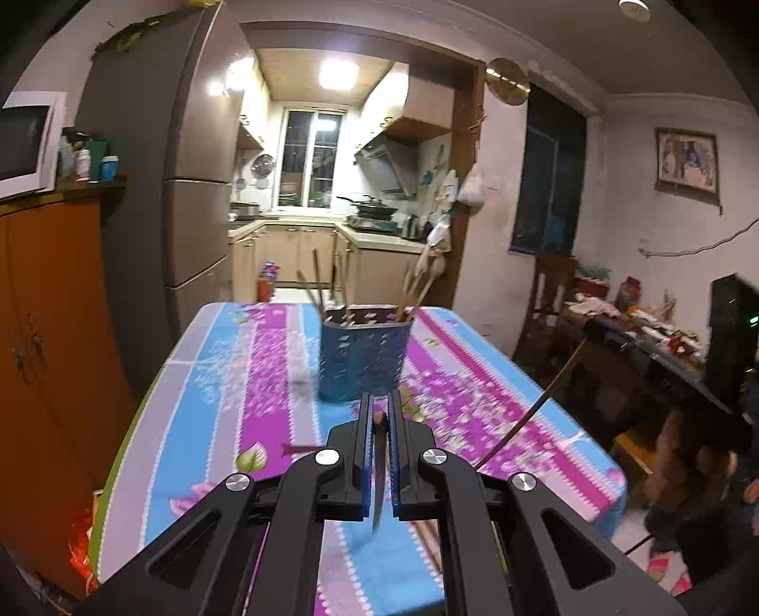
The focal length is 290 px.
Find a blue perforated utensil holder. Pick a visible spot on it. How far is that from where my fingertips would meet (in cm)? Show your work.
Where the fingertips would meet: pixel (377, 398), depth ~ 13.1 cm
Blue perforated utensil holder: pixel (362, 354), depth ~ 44.0 cm
Ahead = object depth - fingertip depth = 44.0 - 13.1 = 30.9 cm
Right of the fingertips ~ -2.4 cm
Down from the fingertips ~ 1.3 cm
Straight-line distance = sqrt(ahead**2 + right**2 + down**2) = sqrt(30.9**2 + (-2.4)**2 + 1.3**2) = 31.0 cm
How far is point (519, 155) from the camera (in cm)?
153.1
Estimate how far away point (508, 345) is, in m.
2.131
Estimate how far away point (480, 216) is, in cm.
163.7
